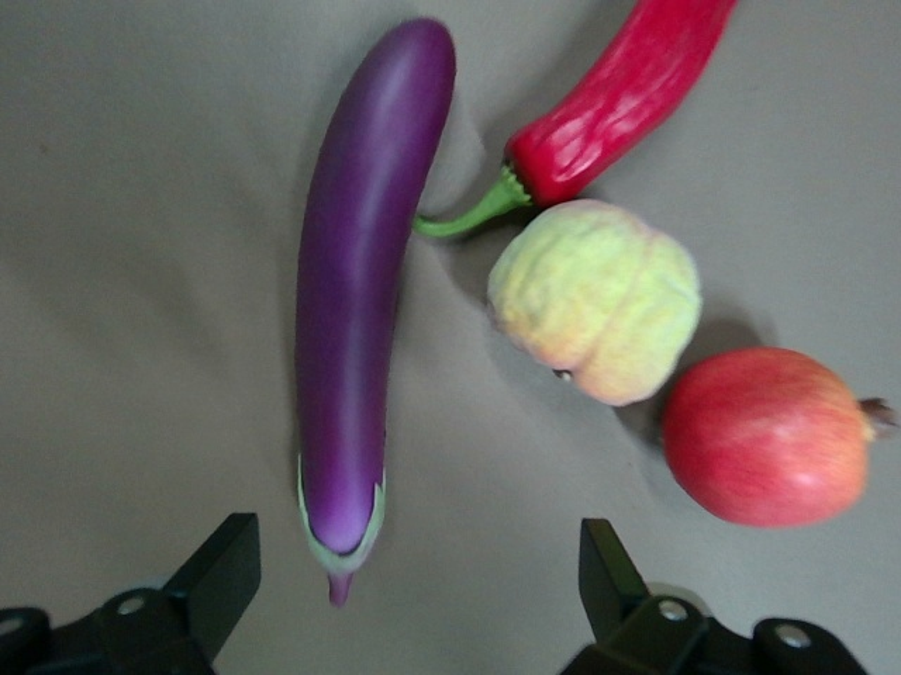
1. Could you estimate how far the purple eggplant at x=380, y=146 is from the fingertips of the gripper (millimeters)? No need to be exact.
129 mm.
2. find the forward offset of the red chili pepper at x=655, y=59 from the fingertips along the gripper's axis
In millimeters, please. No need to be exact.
38 mm.
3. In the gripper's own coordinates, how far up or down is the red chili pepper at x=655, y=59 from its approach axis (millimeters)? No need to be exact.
Up by 158 mm.
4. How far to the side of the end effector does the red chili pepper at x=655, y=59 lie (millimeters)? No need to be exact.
Right by 80 mm.
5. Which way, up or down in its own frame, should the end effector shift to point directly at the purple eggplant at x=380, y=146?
Up.
